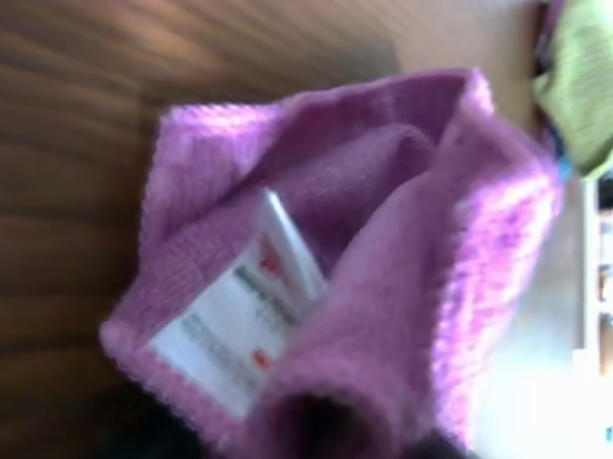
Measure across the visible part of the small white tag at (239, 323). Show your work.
Actual size ≈ 3.3 cm
Edge pixels: (194, 382), (303, 244)
Apparent size = √((303 - 194)² + (382 - 244)²) = 176 px
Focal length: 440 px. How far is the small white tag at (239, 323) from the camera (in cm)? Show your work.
Depth = focal length · actual size / apparent size = 440 · 3.3 / 176 = 8.2 cm
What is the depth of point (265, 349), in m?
0.076
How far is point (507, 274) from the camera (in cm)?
7.7
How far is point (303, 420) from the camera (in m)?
0.067
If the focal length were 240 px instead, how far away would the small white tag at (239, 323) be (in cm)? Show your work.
Depth = focal length · actual size / apparent size = 240 · 3.3 / 176 = 4.5 cm
